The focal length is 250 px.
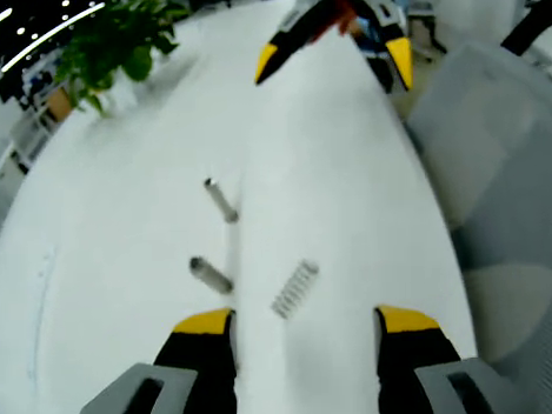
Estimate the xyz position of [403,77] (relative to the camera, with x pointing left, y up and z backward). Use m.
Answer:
(-0.099, 0.103, -0.161)

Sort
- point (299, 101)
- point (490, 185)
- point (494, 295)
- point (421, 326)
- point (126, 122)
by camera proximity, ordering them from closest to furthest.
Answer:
point (421, 326) < point (494, 295) < point (490, 185) < point (299, 101) < point (126, 122)

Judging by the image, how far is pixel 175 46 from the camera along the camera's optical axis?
0.513 meters

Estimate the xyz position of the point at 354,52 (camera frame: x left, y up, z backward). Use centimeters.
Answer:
(-16.4, 33.5, -44.7)

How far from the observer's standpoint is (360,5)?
18.9 centimetres

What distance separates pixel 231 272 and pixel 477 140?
284 millimetres

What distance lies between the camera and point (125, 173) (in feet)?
1.195

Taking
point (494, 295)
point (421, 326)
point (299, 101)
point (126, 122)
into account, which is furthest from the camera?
point (126, 122)

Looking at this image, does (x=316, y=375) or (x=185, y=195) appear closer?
(x=316, y=375)

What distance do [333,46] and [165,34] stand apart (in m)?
0.438

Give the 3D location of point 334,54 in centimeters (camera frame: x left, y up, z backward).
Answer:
(-12.0, 32.5, -45.3)

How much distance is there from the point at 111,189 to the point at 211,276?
0.288 meters

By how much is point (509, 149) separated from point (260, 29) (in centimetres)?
81.3

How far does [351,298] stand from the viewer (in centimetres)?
18.8

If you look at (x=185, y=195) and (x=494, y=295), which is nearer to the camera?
(x=494, y=295)

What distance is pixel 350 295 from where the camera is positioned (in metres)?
0.189

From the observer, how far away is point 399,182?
239 mm

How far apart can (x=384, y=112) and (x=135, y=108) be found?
56.1cm

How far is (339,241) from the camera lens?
219mm

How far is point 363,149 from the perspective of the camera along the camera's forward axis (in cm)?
27.6

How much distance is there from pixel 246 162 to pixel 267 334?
0.201 m

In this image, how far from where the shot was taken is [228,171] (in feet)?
1.001
